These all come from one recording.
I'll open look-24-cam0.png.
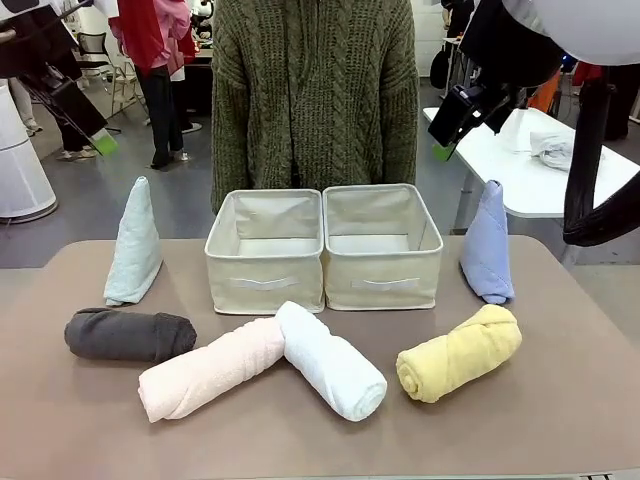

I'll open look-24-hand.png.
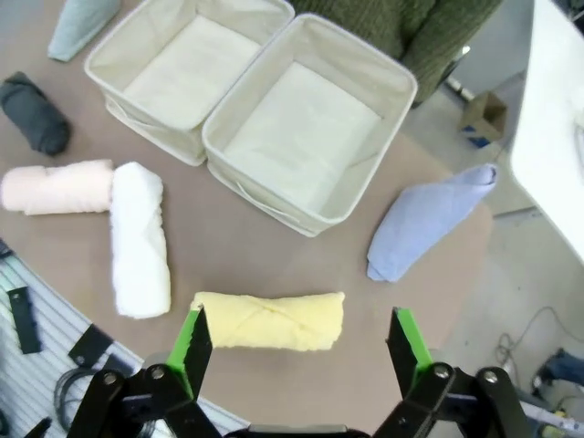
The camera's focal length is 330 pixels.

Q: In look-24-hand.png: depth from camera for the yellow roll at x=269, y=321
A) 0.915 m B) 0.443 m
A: B
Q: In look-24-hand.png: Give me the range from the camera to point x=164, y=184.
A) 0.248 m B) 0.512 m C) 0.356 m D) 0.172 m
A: B
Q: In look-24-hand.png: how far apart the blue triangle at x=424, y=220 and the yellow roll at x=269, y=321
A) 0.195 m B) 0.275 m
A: B
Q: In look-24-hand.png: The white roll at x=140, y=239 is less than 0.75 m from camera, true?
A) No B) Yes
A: B
